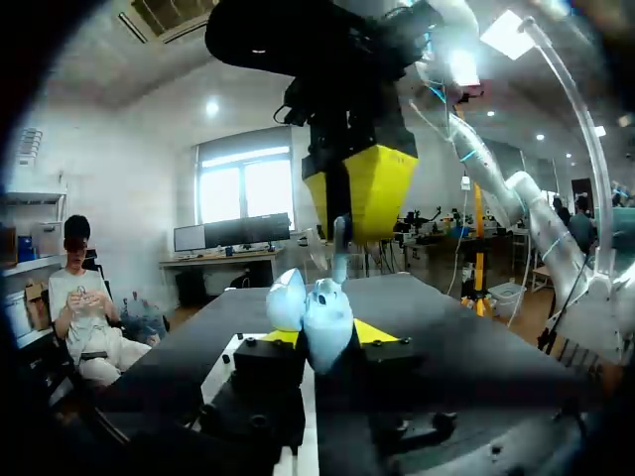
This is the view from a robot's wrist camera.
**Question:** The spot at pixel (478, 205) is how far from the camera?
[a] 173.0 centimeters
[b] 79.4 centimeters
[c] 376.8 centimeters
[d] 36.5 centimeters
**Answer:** b

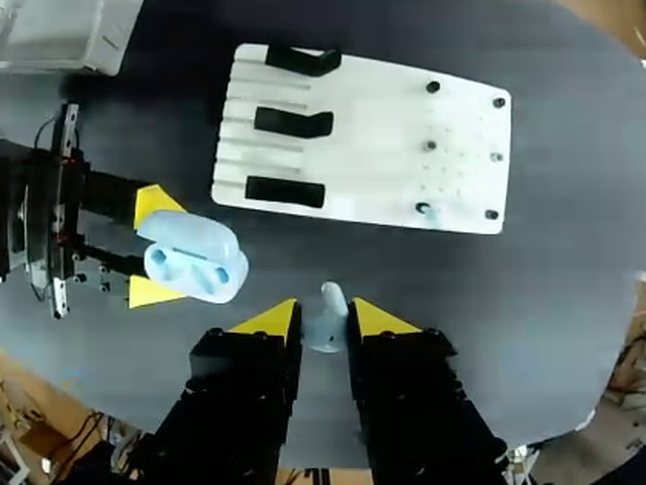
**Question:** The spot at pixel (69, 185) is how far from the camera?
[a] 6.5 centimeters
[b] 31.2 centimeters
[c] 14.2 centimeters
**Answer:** c

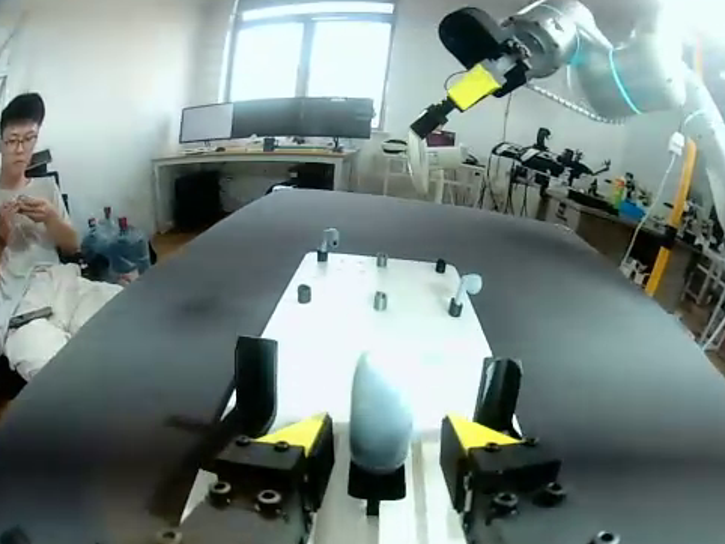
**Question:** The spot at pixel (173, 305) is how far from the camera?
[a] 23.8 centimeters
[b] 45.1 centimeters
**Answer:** a

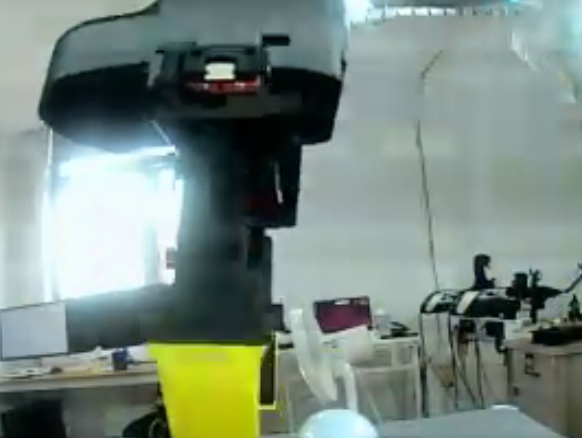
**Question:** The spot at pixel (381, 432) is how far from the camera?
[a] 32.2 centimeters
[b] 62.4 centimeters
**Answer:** b

